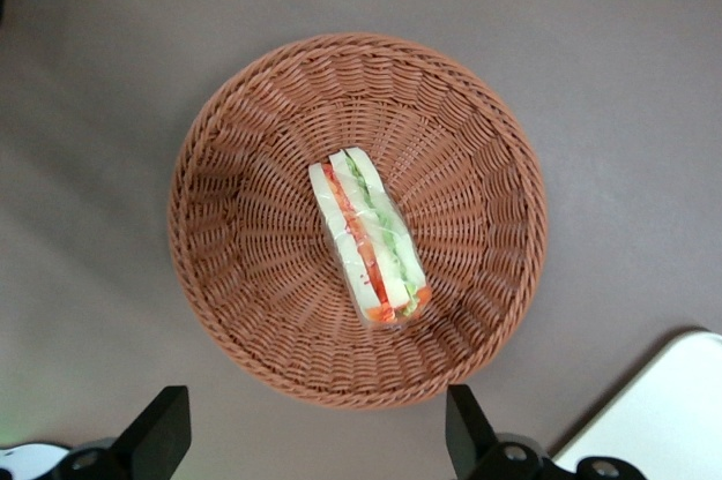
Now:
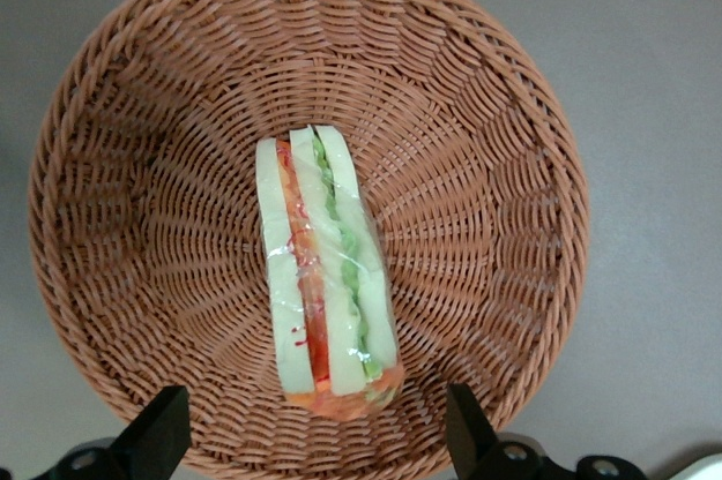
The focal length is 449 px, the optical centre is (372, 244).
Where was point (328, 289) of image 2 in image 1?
[377, 249]
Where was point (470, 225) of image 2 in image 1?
[465, 197]
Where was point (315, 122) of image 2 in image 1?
[345, 146]
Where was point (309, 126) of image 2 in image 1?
[341, 150]
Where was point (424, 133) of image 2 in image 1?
[420, 139]
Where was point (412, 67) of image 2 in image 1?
[404, 96]
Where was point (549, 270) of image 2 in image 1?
[522, 217]
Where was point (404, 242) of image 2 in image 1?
[421, 218]
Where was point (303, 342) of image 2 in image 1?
[368, 281]
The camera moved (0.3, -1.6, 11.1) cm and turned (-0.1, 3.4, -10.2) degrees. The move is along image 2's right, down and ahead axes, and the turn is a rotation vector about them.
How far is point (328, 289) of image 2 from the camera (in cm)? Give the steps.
Match in image 1: (377, 249)
Lens distortion: small
Without the rotation = (377, 249) rotated by (0.1, -3.4, 10.2) degrees = (350, 247)
Disparity in y = 247 - 289 = -42 px
Pixels from centre = 247 - 244 = 3 px
Depth = (focal length * move down - pixels from centre * move ahead) / disparity = (449 * (-1.6) - 3 * 11.1) / (-42) = (-718.4 - 33.3) / (-42) = -751.7 / (-42) = 17.9 cm
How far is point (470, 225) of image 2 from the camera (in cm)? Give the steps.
Match in image 1: (465, 197)
Lens distortion: small
Without the rotation = (465, 197) rotated by (0.1, -3.4, 10.2) degrees = (444, 211)
Disparity in x = 444 - 470 = -26 px
Pixels from centre = 444 - 372 = 72 px
Depth = (focal length * move right - pixels from centre * move ahead) / disparity = (449 * 0.3 - 72 * 11.1) / (-26) = (134.7 - 799.2) / (-26) = -664.5 / (-26) = 25.6 cm
